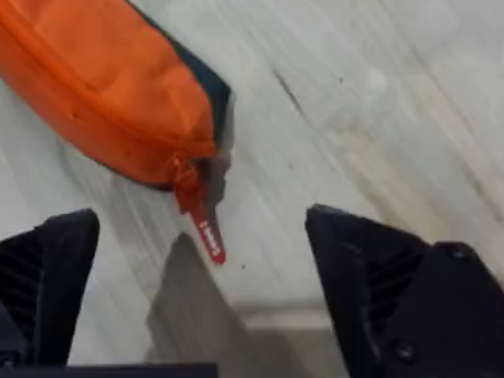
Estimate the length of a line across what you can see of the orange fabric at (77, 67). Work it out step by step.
Actual size: about 7.6 cm
Edges: (35, 110), (135, 11)
Size in pixels = sqrt((135 - 35)^2 + (110 - 11)^2) = 141 px
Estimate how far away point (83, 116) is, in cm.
21.8
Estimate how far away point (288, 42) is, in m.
0.28
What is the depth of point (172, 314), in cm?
27.9
